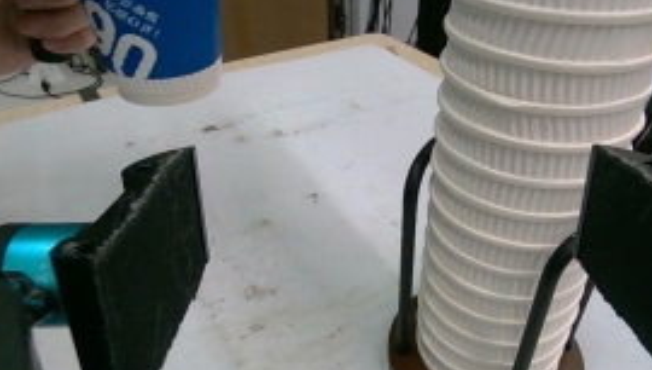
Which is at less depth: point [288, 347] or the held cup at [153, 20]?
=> The held cup at [153, 20].
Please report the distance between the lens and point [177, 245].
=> The depth is 9.3 cm.
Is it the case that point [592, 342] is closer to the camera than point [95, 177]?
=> Yes
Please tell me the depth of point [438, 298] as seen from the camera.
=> 24.4 cm from the camera.
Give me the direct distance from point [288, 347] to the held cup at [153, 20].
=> That's roughly 19.0 cm.
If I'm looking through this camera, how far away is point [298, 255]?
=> Roughly 37.6 cm.
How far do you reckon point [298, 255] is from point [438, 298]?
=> I get 15.1 cm.
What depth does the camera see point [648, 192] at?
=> That's 8.4 cm.
